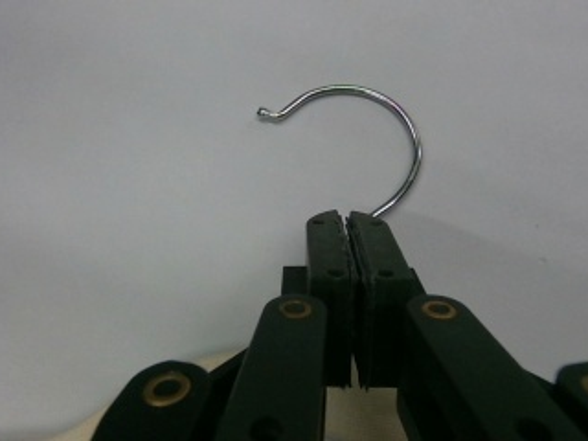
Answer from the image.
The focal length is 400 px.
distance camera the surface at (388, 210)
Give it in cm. approximately 11.5 cm
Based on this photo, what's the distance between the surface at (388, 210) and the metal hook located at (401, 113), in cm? approximately 3.2 cm
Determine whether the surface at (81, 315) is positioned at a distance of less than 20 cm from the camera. yes
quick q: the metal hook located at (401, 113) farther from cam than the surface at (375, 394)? yes
